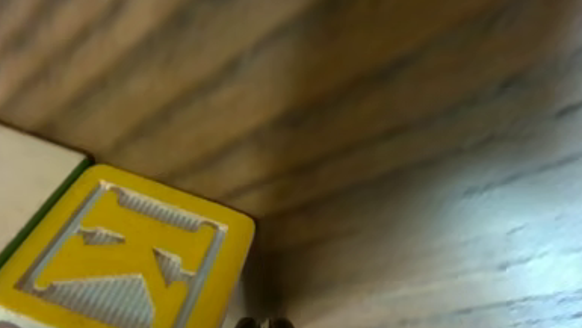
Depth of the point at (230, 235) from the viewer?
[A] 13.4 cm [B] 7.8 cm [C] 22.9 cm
B

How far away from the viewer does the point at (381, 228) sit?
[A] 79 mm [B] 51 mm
A

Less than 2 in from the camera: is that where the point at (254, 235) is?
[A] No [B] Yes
A

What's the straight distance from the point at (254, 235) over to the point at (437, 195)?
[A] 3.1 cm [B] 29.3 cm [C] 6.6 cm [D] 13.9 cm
A

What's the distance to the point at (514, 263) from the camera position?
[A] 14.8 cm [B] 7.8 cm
B

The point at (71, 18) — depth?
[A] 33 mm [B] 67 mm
B

